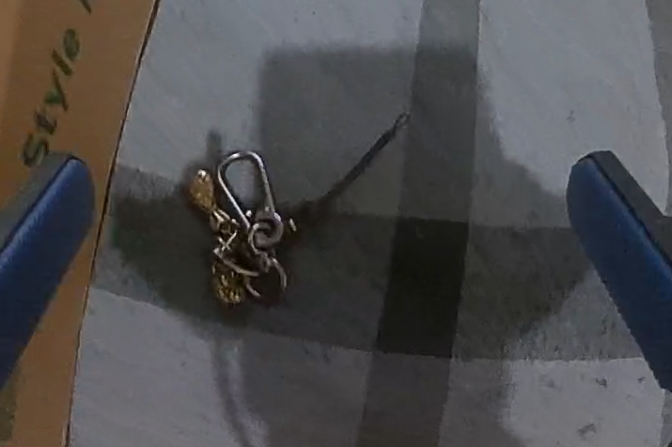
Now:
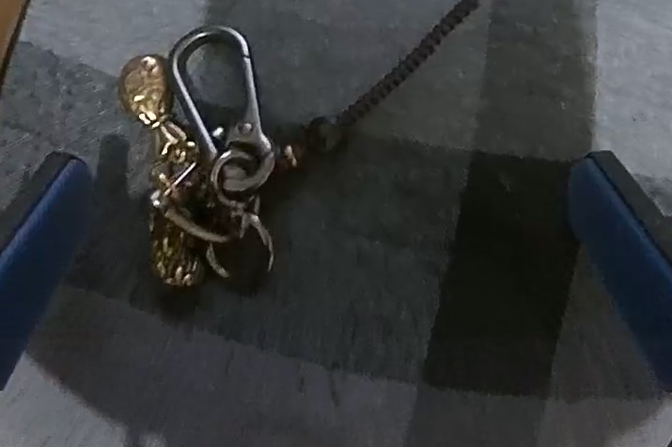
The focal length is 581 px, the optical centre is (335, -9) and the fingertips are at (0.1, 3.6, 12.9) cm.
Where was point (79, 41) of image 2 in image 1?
[154, 161]
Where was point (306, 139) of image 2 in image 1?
[301, 214]
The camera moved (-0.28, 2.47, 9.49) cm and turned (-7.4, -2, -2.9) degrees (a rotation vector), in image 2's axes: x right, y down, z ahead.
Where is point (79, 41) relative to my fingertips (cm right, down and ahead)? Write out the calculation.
Match in image 1: (154, 161)
Lens distortion: large, but it has little effect on this depth
Without the rotation = (154, 161) rotated by (7.4, 2, 2.9) degrees = (174, 72)
Parallax in x = 174 - 79 = 95 px
Pixels from centre = 174 - 335 = -161 px
Depth = (focal length * move right - pixels from centre * move ahead) / parallax = (581 * (-0.28) - (-161) * 9.49) / 95 = (-162.68 - (-1527.89)) / 95 = 1365.21 / 95 = 14.4 cm
Right of the camera ~ -6.8 cm
Down from the camera ~ 1.4 cm
Offset = (right, down, depth) - fingertips = (-6.8, 1.4, 14.4) - (0.1, 3.6, 12.9) = (-6.9, -2.2, 1.5) cm
Between the fingers? no
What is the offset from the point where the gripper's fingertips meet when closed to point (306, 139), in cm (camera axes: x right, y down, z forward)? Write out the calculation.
Match in image 1: (301, 214)
Lens distortion: small
Without the rotation = (301, 214) rotated by (7.4, 2, 2.9) degrees = (313, 130)
Parallax in y = 130 - 139 = -9 px, too small to triangulate
Depth ~ 12.6 cm
Right of the camera = (x - centre x) * depth / focal length = (306 - 335) * 12.6 / 581 = -0.6 cm
Down from the camera = (y - centre y) * depth / focal length = (139 - (-9)) * 12.6 / 581 = 3.2 cm
Offset = (right, down, depth) - fingertips = (-0.6, 3.2, 12.6) - (0.1, 3.6, 12.9) = (-0.7, -0.4, -0.3) cm
Between the fingers? yes
